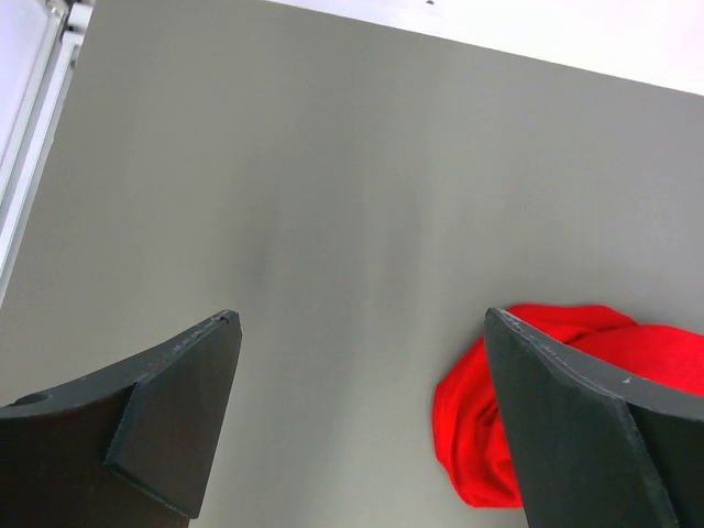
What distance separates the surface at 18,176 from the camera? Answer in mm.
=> The camera is 356 mm from the surface at 18,176.
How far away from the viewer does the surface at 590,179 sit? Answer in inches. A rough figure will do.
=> 16 in from the camera.
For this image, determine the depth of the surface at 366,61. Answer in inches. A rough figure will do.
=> Roughly 15 in.
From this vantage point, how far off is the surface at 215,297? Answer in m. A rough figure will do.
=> Estimated at 0.34 m.
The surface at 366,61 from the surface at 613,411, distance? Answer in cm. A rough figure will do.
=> Around 38 cm, point to point.
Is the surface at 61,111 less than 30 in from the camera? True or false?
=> true
